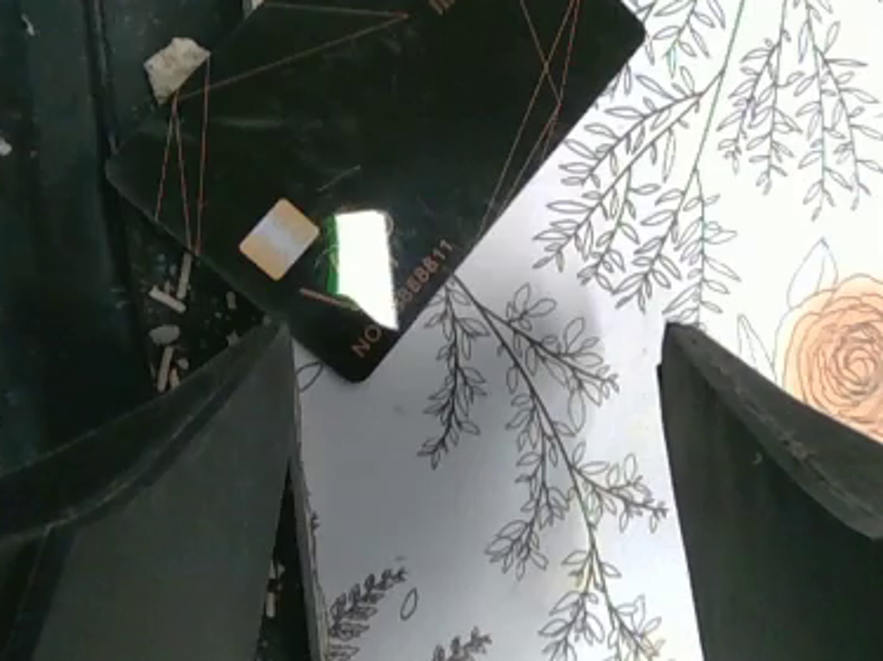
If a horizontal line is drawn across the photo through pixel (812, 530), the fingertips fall above it.
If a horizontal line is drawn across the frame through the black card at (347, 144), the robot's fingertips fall below it.
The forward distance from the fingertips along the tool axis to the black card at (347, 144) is 2.9 cm.
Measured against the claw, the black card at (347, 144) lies left.
